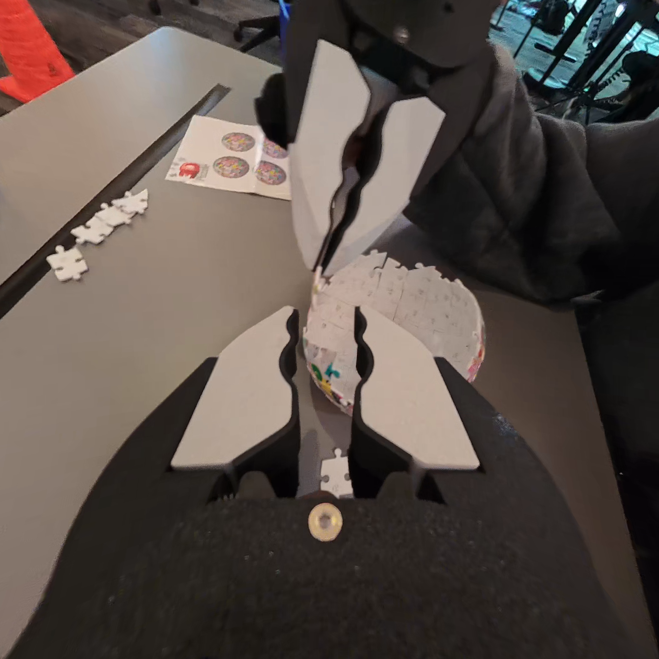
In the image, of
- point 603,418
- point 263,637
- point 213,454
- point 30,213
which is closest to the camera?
point 263,637

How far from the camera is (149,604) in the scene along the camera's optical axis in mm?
40

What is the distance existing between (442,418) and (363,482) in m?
0.182

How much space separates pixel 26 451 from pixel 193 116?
44.6 cm

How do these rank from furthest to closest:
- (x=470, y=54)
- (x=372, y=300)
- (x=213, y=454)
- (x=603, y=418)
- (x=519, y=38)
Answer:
(x=519, y=38) > (x=603, y=418) > (x=372, y=300) > (x=470, y=54) > (x=213, y=454)

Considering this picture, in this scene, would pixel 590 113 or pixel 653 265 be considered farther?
pixel 590 113

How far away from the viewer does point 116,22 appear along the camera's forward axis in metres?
1.743

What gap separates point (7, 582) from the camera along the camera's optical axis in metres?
0.164

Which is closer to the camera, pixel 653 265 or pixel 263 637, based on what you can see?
pixel 263 637

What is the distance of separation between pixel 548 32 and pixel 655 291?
5147mm

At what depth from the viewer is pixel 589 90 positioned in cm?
251.4

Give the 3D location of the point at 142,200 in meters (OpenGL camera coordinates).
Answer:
(-0.211, 0.145, -0.312)

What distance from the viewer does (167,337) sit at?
24.9cm

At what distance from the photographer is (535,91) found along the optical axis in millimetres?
2643

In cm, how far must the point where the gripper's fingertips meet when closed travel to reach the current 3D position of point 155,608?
11.7

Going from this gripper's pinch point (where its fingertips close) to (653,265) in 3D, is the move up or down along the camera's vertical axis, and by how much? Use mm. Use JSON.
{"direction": "up", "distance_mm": 56}

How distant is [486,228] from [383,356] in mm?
286

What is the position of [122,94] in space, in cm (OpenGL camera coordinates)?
(-29.4, 33.3, -39.2)

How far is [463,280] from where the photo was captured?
359 millimetres

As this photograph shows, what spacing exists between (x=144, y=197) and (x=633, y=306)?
55.1 centimetres

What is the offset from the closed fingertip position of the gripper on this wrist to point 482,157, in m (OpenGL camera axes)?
(0.138, 0.144, -0.105)

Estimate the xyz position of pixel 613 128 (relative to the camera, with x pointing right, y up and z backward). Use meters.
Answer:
(0.281, 0.199, -0.274)

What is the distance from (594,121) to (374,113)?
372.4 centimetres

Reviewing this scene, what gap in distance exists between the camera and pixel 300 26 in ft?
0.365

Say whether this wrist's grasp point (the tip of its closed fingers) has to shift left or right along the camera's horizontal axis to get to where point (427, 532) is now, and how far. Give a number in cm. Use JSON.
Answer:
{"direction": "right", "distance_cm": 1.8}

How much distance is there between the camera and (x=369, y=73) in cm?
13.6

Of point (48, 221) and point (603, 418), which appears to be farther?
point (603, 418)
